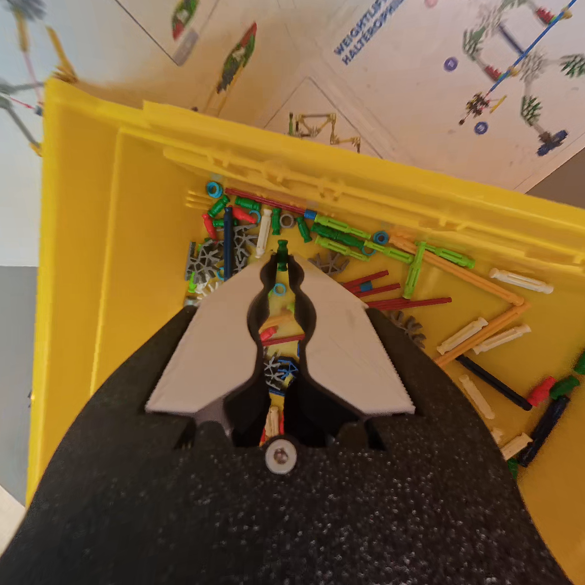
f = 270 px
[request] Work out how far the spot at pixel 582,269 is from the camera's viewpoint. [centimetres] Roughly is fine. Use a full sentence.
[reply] The spot at pixel 582,269 has a depth from the camera of 11 cm.
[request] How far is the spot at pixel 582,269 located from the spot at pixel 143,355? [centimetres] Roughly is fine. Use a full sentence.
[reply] As the crow flies, the spot at pixel 582,269 to the spot at pixel 143,355 is 17 cm.
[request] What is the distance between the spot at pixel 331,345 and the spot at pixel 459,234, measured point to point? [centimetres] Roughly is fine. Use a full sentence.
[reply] The direct distance between the spot at pixel 331,345 and the spot at pixel 459,234 works out to 8 cm.
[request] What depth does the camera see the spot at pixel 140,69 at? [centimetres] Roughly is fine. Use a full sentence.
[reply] The estimated depth of the spot at pixel 140,69 from the camera is 10 cm.
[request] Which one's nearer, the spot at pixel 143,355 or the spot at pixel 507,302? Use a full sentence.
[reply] Checking the spot at pixel 143,355 against the spot at pixel 507,302, the one with less depth is the spot at pixel 143,355.
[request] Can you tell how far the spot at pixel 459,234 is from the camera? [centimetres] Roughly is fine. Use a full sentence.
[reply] From the viewpoint of this photo, the spot at pixel 459,234 is 12 cm away.
